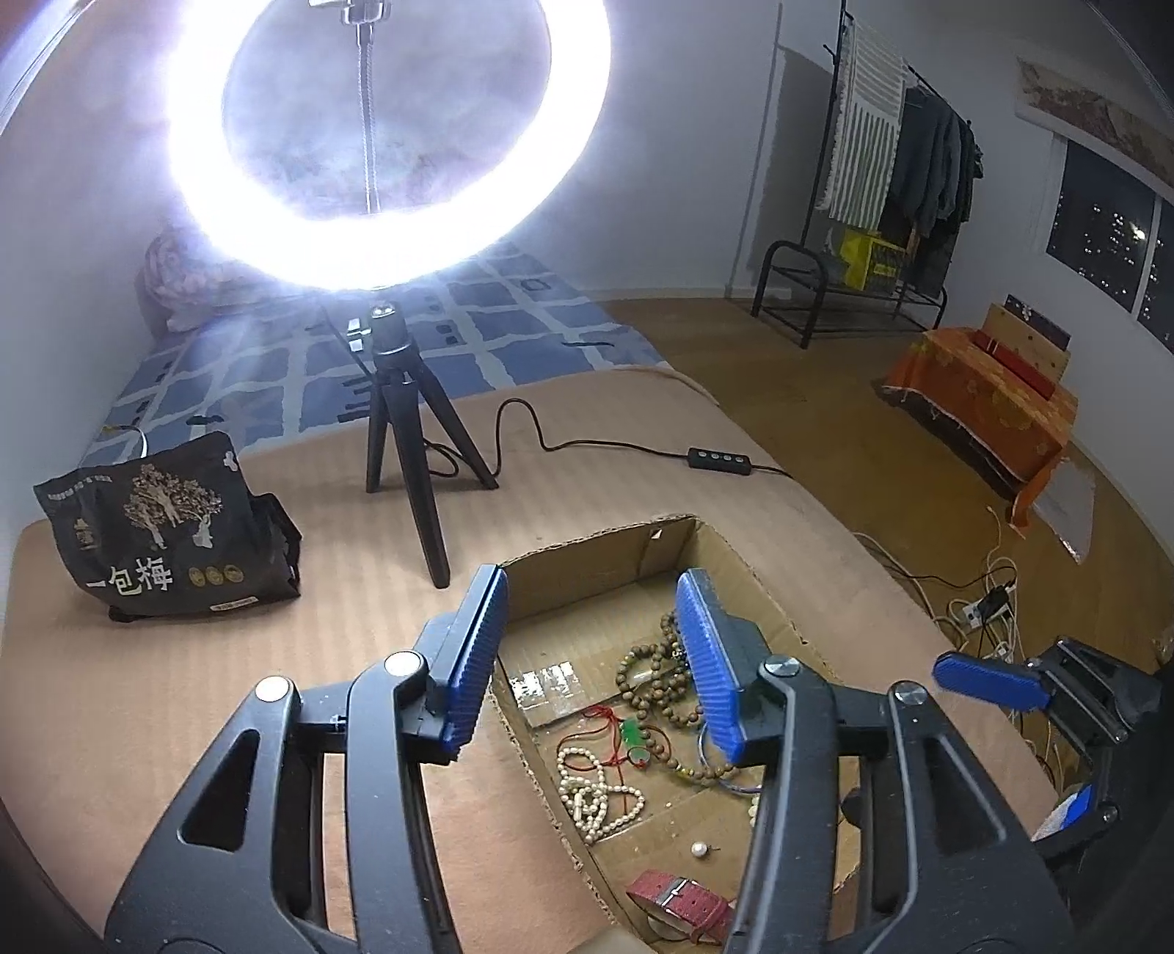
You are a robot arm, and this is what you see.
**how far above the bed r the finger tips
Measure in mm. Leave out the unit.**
176

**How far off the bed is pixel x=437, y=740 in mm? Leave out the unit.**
206

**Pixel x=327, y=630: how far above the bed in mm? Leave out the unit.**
0

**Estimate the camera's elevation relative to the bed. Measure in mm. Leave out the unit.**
285

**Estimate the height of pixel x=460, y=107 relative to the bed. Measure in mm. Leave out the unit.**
313

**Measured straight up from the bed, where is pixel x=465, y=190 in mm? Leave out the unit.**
264

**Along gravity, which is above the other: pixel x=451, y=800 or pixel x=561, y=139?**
pixel x=561, y=139

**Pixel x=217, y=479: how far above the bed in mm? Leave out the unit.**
115

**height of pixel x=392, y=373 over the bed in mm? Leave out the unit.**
146

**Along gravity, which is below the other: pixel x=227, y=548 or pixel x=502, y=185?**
pixel x=227, y=548

